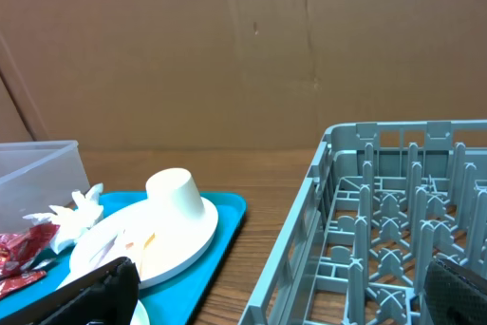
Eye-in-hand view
Does reaching the red wrapper at (10, 251) mean moving the hand left or right?
left
In the direction the fingers point, how far is the red wrapper at (10, 251) ahead of the jaws? Report lengths in mm. Number only.
222
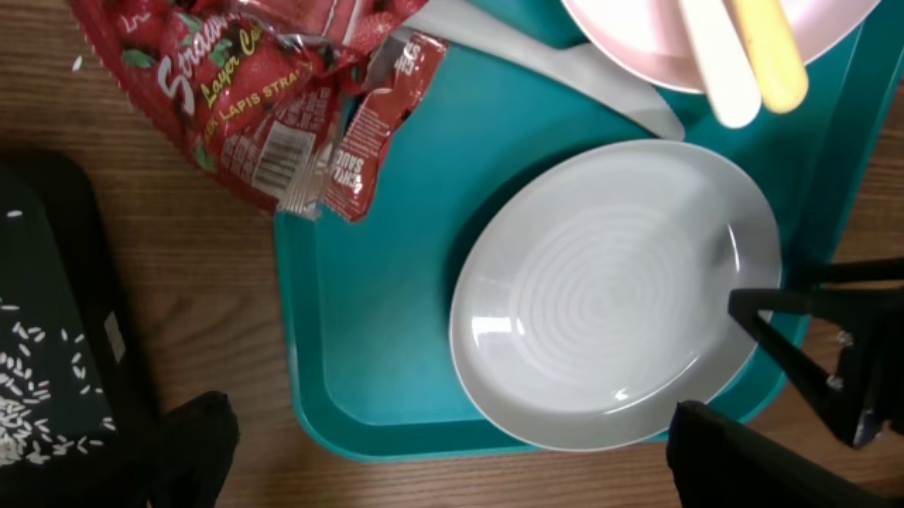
Does reaching the white utensil at (726, 72) mean moving the hand left or right?
right
In the direction the fingers point, how far is the white utensil at (726, 72) ahead of the jaws? Report lengths in mm. Number only.
138
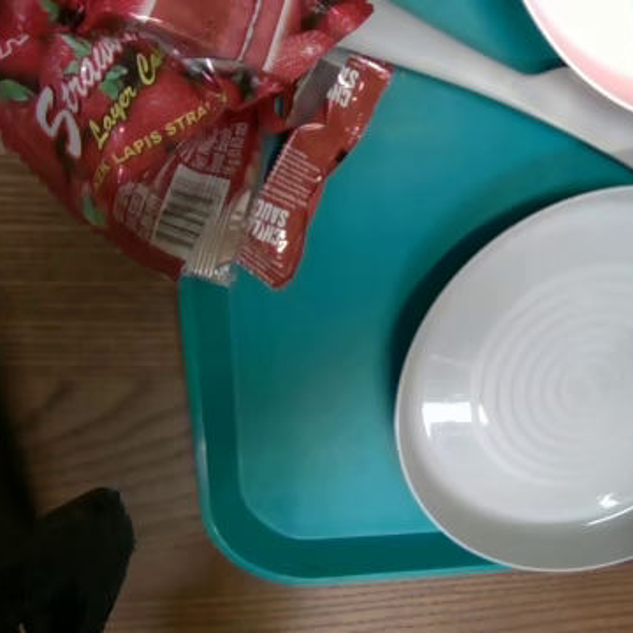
Does reaching the teal tray at (456, 167) mean moving the hand left or right?
right
In the direction the fingers point, how far is the red wrapper at (322, 141) ahead of the jaws? Report lengths in mm. Number only.
137
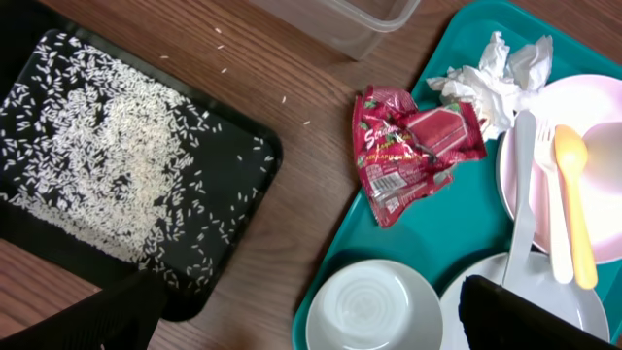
Does reaching the rice-strewn black tray at (238, 154) mean moving the hand left or right?
left
In the direction the fingers point, how far is the rice-strewn black tray at (238, 154) ahead of the jaws? Report lengths in mm. Number only.
213
